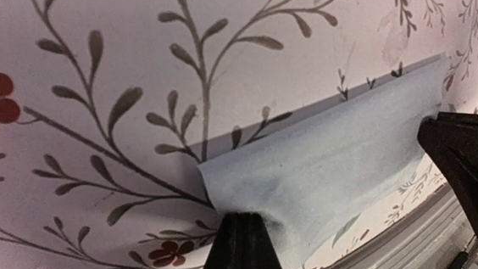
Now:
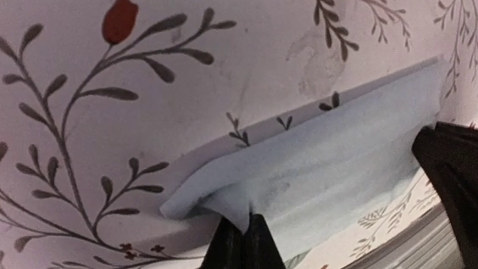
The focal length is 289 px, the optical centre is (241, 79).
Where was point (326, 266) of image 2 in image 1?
[368, 231]
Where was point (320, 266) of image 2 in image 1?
[364, 231]
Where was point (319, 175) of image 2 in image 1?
[384, 133]
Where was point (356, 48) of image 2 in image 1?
[415, 29]
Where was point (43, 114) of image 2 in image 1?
[195, 57]
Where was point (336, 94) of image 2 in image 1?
[400, 64]
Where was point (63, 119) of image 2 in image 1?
[214, 63]
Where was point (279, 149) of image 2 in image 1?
[364, 106]
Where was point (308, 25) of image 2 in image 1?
[391, 5]
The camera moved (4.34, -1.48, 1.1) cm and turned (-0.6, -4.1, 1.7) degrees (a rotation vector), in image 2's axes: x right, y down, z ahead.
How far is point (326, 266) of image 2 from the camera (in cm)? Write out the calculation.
Same point in image 1: (368, 231)
Lens distortion: too large to triangulate
Estimated depth ≈ 13.2 cm
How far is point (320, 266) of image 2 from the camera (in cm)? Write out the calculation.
Same point in image 1: (364, 231)
Lens distortion: too large to triangulate
Estimated depth ≈ 13.0 cm
